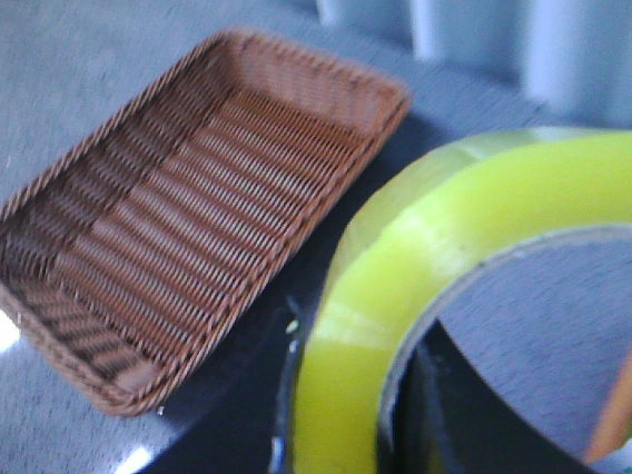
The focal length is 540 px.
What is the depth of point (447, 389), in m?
0.079
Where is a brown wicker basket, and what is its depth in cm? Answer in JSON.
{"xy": [197, 219], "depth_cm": 49.9}
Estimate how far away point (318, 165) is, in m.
0.512
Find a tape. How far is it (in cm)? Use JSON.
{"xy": [474, 208], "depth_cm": 7.7}
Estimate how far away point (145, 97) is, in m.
0.541
